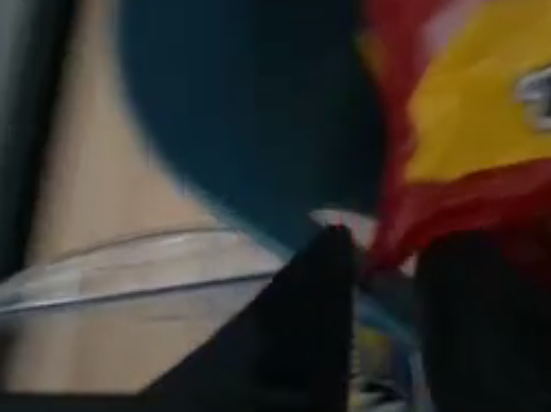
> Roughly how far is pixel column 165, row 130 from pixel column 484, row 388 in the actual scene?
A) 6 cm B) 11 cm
B) 11 cm
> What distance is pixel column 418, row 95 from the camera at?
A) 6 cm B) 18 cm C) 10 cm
C) 10 cm
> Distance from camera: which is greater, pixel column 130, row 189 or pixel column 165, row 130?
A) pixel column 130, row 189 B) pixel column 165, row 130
A) pixel column 130, row 189
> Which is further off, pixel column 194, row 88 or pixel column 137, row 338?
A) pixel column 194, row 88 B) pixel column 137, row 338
B) pixel column 137, row 338
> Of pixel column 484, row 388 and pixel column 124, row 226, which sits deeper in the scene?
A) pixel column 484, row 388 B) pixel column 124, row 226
B) pixel column 124, row 226
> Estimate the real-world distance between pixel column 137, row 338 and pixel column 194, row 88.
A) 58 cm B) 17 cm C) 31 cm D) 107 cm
B) 17 cm
